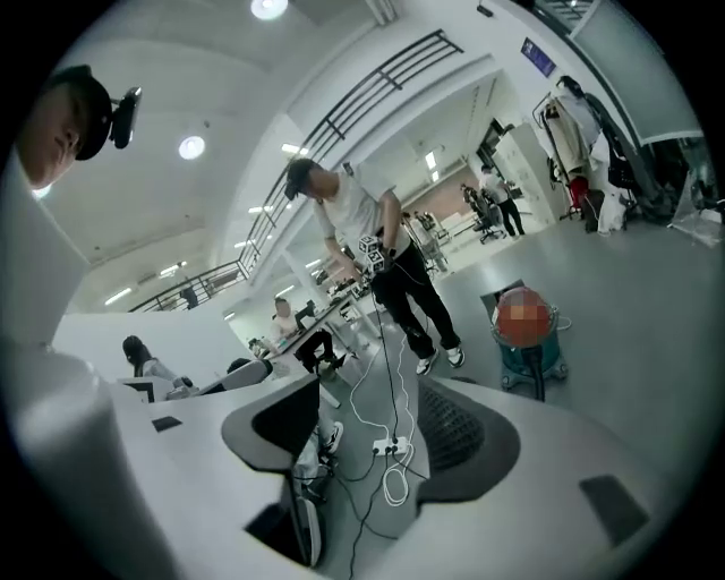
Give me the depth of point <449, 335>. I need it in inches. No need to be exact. 46 inches or so.
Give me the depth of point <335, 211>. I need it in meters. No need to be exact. Its depth is about 0.94 meters.
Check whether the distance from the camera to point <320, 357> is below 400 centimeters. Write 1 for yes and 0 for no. 1
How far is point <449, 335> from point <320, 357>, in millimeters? Looks like 2008 millimeters.
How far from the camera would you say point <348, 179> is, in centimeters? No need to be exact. That's 83 centimeters.
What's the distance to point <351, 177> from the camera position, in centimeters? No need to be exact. That's 83 centimeters.
